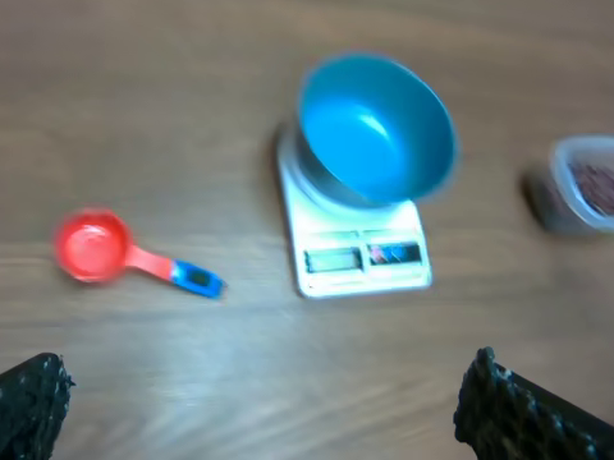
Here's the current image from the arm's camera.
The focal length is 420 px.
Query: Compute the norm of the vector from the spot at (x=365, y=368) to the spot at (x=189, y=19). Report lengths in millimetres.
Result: 462
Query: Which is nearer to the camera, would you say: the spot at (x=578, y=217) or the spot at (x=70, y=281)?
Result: spot at (x=70, y=281)
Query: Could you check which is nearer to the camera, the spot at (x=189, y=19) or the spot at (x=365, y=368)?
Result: spot at (x=365, y=368)
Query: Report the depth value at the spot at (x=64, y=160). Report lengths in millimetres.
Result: 393
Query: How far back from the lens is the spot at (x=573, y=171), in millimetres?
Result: 581
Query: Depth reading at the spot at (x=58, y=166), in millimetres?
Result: 388
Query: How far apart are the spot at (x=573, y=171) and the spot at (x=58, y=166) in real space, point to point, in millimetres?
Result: 628
